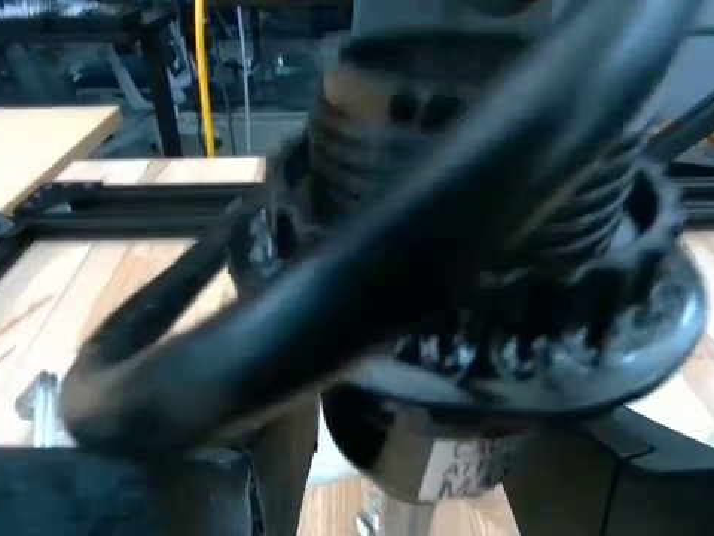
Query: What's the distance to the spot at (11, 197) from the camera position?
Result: 49.8 centimeters
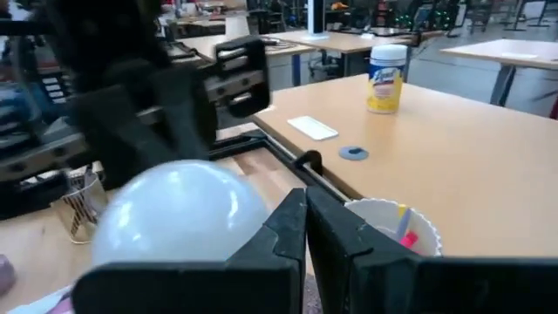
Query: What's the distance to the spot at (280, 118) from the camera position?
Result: 95.2 centimeters
